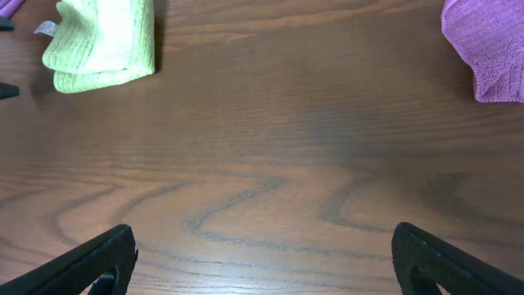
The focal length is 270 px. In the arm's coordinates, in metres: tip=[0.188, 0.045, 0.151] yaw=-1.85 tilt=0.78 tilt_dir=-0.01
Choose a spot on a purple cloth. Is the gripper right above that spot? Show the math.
Purple cloth: pixel (483, 23)
Going straight down, the gripper lands at: (305, 238)
Error right in the image ≈ 0.176 m
Error up in the image ≈ 0.190 m
Image right, in the arm's axes = (cos(yaw), sin(yaw)) = (cos(-1.85), sin(-1.85)) = (-0.276, -0.961)
Image up, in the arm's axes = (-sin(yaw), cos(yaw)) = (0.961, -0.276)
Move = error right × image right + error up × image up = 0.176 × (-0.276, -0.961) + 0.190 × (0.961, -0.276) = (0.134, -0.222) m
Goal = tip + move = (0.188, 0.045) + (0.134, -0.222) = (0.322, -0.177) m
Distance to move = √(0.134² + (-0.222)²) = 0.259 m
Lined up (within 0.02 m)? 0.259 ≥ 0.02, so no
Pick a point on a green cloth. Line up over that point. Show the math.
Green cloth: pixel (99, 54)
Going straight down, the gripper lands at: (305, 238)
Error right in the image ≈ -0.249 m
Error up in the image ≈ 0.223 m
Image right, in the arm's axes = (cos(yaw), sin(yaw)) = (cos(-1.85), sin(-1.85)) = (-0.276, -0.961)
Image up, in the arm's axes = (-sin(yaw), cos(yaw)) = (0.961, -0.276)
Move = error right × image right + error up × image up = -0.249 × (-0.276, -0.961) + 0.223 × (0.961, -0.276) = (0.283, 0.178) m
Goal = tip + move = (0.188, 0.045) + (0.283, 0.178) = (0.471, 0.223) m
Distance to move = √(0.283² + 0.178²) = 0.334 m
Lined up before moving (within 0.02 m)? 0.334 ≥ 0.02, so no
